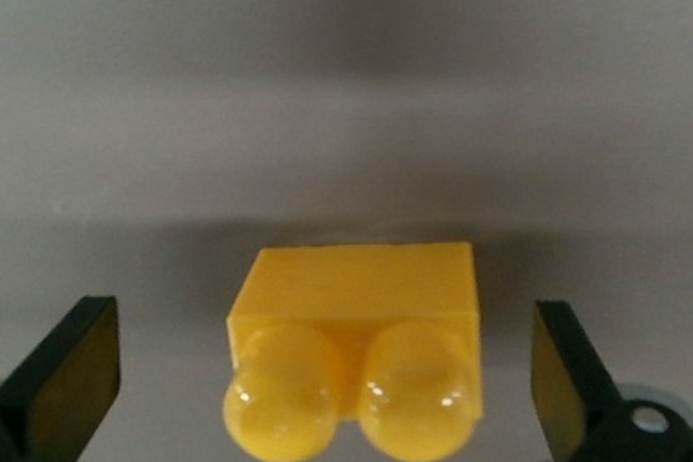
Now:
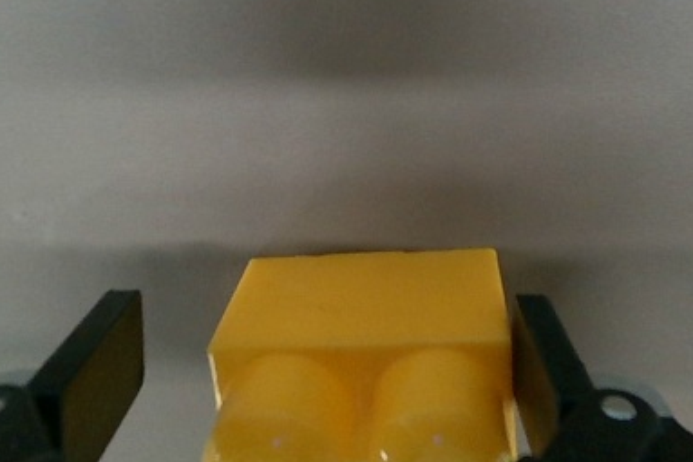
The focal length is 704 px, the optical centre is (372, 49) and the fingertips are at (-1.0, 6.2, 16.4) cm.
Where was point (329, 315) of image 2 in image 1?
[327, 293]
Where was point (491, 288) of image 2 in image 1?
[465, 274]
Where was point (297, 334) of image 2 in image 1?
[301, 308]
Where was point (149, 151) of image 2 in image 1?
[176, 143]
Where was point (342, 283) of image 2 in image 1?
[340, 268]
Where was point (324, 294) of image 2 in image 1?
[325, 277]
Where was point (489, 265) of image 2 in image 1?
[464, 255]
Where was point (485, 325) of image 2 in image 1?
[460, 303]
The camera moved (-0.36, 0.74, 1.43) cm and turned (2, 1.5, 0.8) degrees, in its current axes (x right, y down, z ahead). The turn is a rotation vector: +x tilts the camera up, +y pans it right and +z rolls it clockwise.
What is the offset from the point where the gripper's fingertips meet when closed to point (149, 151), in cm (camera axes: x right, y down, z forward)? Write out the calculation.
Match in image 1: (176, 143)
Lens distortion: small
With the camera's turn undone = (176, 143) rotated by (-2, -1.5, -0.8) degrees = (156, 172)
Disparity in y = 172 - 151 = 21 px
Pixels from centre = 172 - 49 = 123 px
Depth = (focal length × move down - pixels from centre × move ahead) / disparity = (704 × 0.74 - 123 × 1.43) / 21 = (520.96 - 175.89) / 21 = 345.07 / 21 = 16.4 cm
Right of the camera = (x - centre x) × depth / focal length = (149 - 372) × 16.4 / 704 = -5.2 cm
Down from the camera = (y - centre y) × depth / focal length = (151 - 49) × 16.4 / 704 = 2.4 cm
From the fingertips = (right, down, depth) - fingertips = (-5.2, 2.4, 16.4) - (-1.0, 6.2, 16.4) = (-4.2, -3.8, 0.0) cm
If I closed now, would that point be between the fingertips? no
